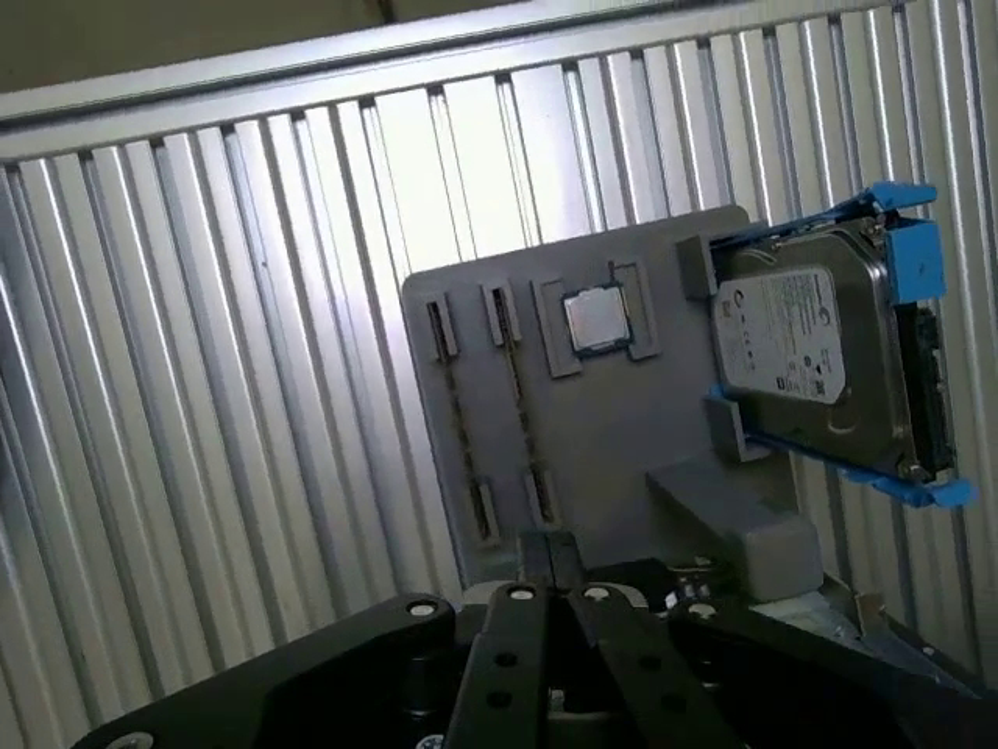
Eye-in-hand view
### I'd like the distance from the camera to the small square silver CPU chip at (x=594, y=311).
It's 34.5 centimetres away.

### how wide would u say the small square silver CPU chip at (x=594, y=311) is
I'd put it at 3.3 centimetres.

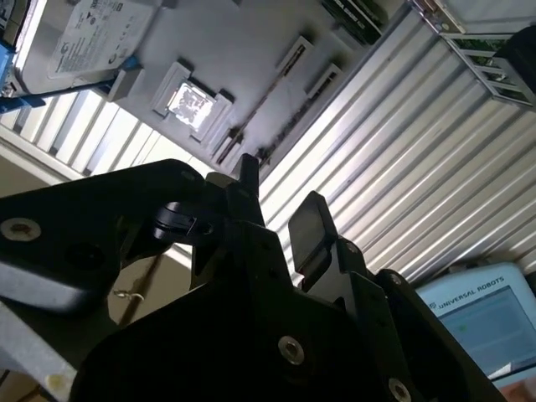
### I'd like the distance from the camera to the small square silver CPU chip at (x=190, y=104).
It's 31.4 centimetres away.

